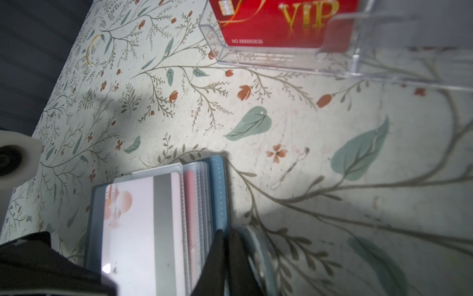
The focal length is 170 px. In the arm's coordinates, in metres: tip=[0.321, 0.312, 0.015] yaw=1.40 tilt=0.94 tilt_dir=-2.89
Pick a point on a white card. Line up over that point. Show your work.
White card: pixel (138, 217)
Going straight down, the gripper lands at: (231, 237)
Offset right in the picture ≈ -0.053 m
Offset up in the picture ≈ 0.010 m
Picture right, in the arm's axes = (cos(yaw), sin(yaw)) = (cos(1.40), sin(1.40)) = (0.170, 0.985)
Picture up, in the arm's axes = (-sin(yaw), cos(yaw)) = (-0.985, 0.170)
Move = offset right × picture right + offset up × picture up = -0.053 × (0.170, 0.985) + 0.010 × (-0.985, 0.170) = (-0.019, -0.051) m
Target = tip + move = (0.321, 0.312) + (-0.019, -0.051) = (0.302, 0.261) m
Distance to move = √((-0.019)² + (-0.051)²) = 0.054 m
Lined up before moving (within 0.02 m)? 0.054 ≥ 0.02, so no
